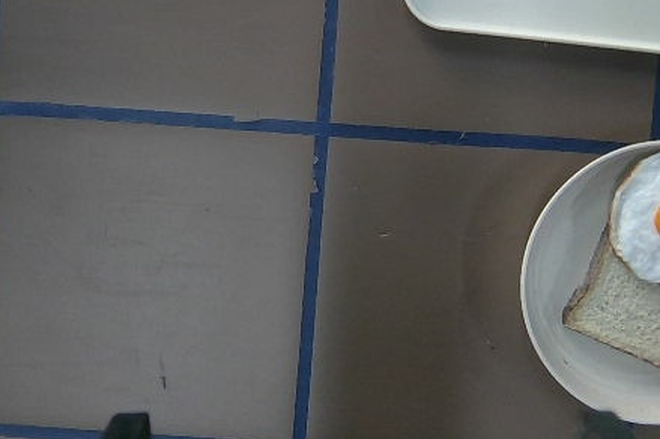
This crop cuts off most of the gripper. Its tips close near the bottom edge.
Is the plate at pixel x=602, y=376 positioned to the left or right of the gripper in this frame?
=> Right, that's it.
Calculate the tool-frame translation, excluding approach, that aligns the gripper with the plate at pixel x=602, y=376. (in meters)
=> Move 0.203 m right and 0.120 m down.
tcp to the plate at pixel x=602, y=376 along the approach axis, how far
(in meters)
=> 0.331 m or so.
